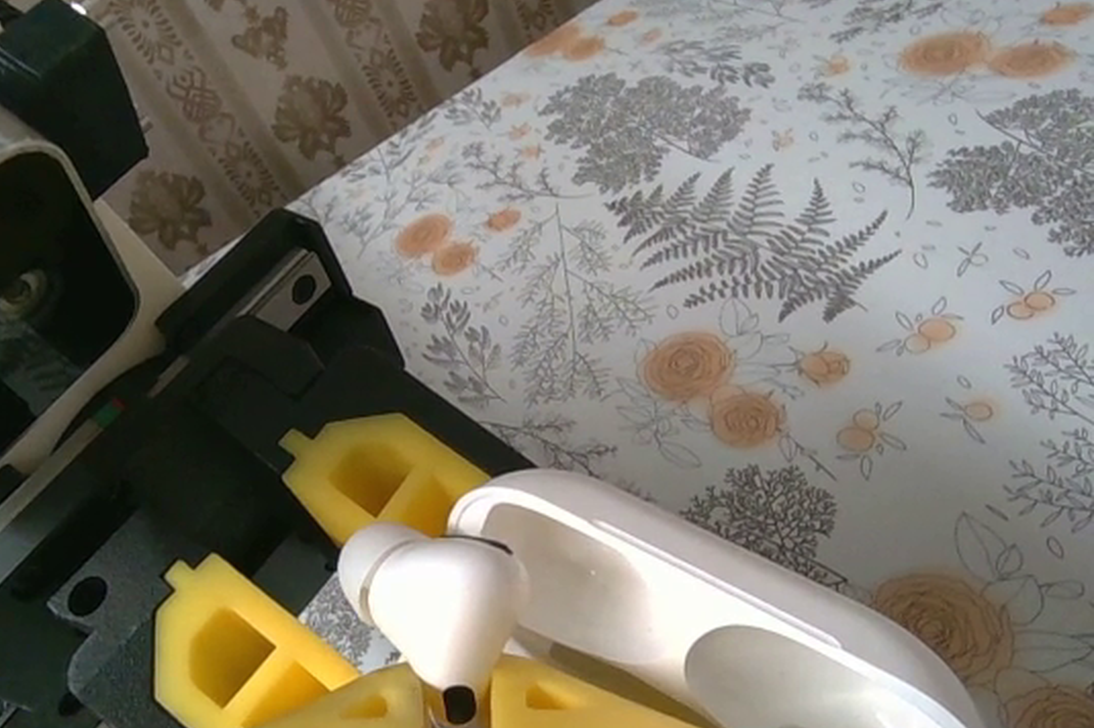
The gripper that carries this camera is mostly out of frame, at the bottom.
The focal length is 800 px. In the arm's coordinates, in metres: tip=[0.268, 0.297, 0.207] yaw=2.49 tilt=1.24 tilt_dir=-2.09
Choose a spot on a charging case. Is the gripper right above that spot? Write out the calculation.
Charging case: at (706, 647)
Where the gripper would land: (455, 702)
Offset right in the image ≈ 0.029 m
Offset up in the image ≈ 0.000 m
Image right, in the arm's axes = (cos(yaw), sin(yaw)) = (cos(2.49), sin(2.49)) = (-0.795, 0.606)
Image up, in the arm's axes = (-sin(yaw), cos(yaw)) = (-0.606, -0.795)
Move = offset right × image right + offset up × image up = 0.029 × (-0.795, 0.606) + 0.000 × (-0.606, -0.795) = (-0.023, 0.018) m
Target = tip + move = (0.268, 0.297) + (-0.023, 0.018) = (0.245, 0.315) m
Distance to move = √((-0.023)² + 0.018²) = 0.029 m
Lined up (within 0.02 m)? 0.029 ≥ 0.02, so no
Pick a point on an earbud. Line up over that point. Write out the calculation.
Earbud: at (422, 594)
Where the gripper would land: (455, 702)
Offset right in the image ≈ 0.003 m
Offset up in the image ≈ 0.004 m
Image right, in the arm's axes = (cos(yaw), sin(yaw)) = (cos(2.49), sin(2.49)) = (-0.795, 0.606)
Image up, in the arm's axes = (-sin(yaw), cos(yaw)) = (-0.606, -0.795)
Move = offset right × image right + offset up × image up = 0.003 × (-0.795, 0.606) + 0.004 × (-0.606, -0.795) = (-0.005, -0.001) m
Target = tip + move = (0.268, 0.297) + (-0.005, -0.001) = (0.263, 0.296) m
Distance to move = √((-0.005)² + (-0.001)²) = 0.005 m
Lined up before the move (within 0.02 m)? 0.005 < 0.02, so yes
